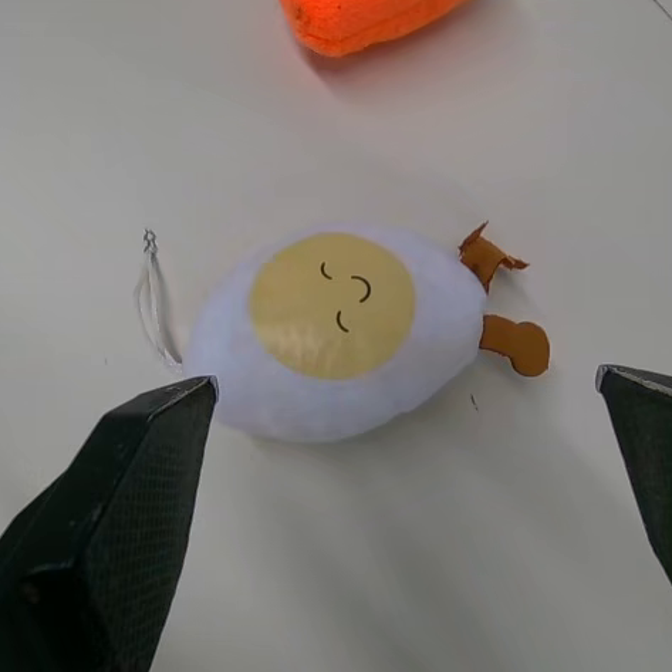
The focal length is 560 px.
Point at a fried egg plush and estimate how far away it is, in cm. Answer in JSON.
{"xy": [337, 330], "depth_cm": 15.6}
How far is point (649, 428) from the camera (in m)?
0.086
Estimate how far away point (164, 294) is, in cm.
19.0
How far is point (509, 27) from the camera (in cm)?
24.0
